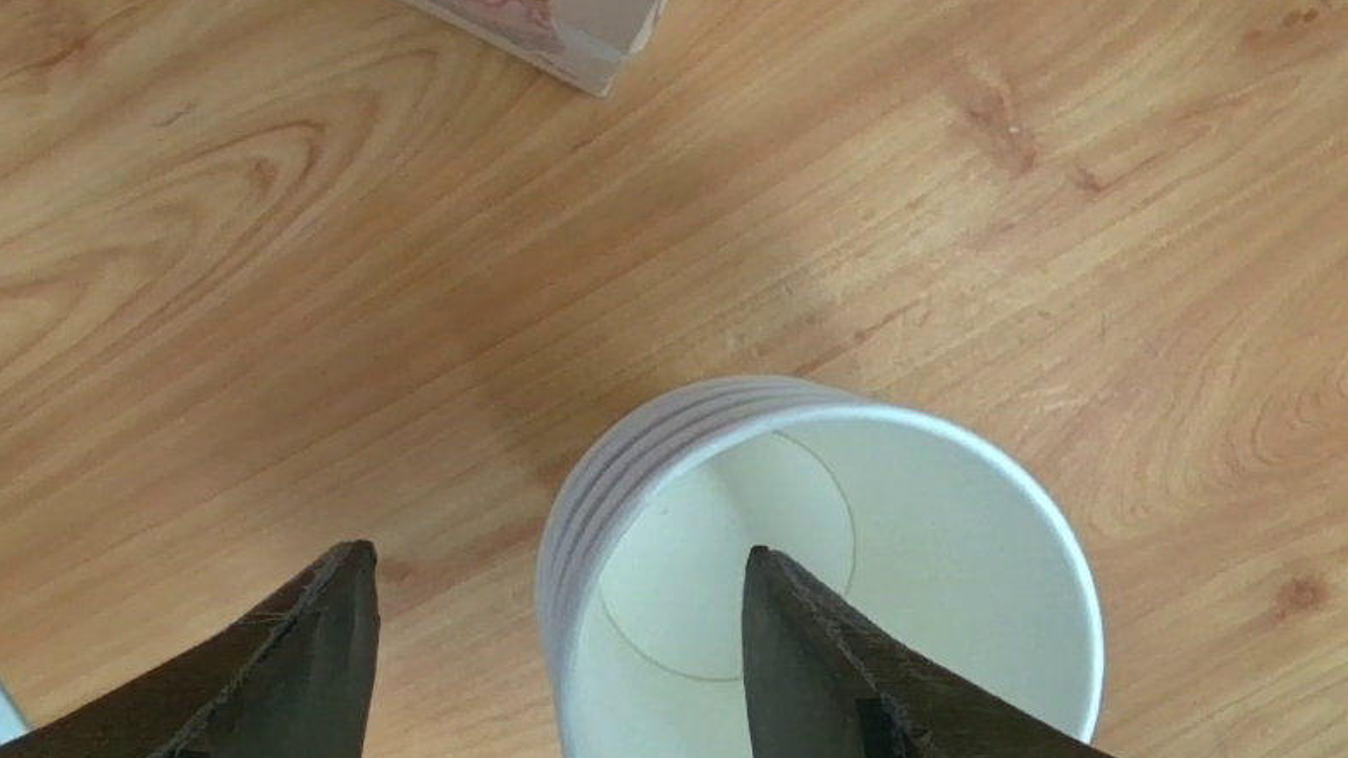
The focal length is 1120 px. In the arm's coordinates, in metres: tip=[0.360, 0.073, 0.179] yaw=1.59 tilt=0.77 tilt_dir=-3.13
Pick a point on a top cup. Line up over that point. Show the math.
Top cup: at (844, 503)
Going straight down, the gripper lands at: (555, 446)
Gap right in the image ~ 0.071 m
Gap up in the image ~ -0.008 m
Image right, in the arm's axes = (cos(yaw), sin(yaw)) = (cos(1.59), sin(1.59)) = (-0.019, 1.000)
Image up, in the arm's axes = (-sin(yaw), cos(yaw)) = (-1.000, -0.019)
Move = gap right * image right + gap up * image up = 0.071 * (-0.019, 1.000) + (-0.008) * (-1.000, -0.019) = (0.007, 0.071) m
Goal = tip + move = (0.360, 0.073) + (0.007, 0.071) = (0.367, 0.144) m
Distance to move = sqrt(0.007**2 + 0.071**2) = 0.071 m
Lined up to begin with (within 0.02 m)? 0.071 >= 0.02, so no
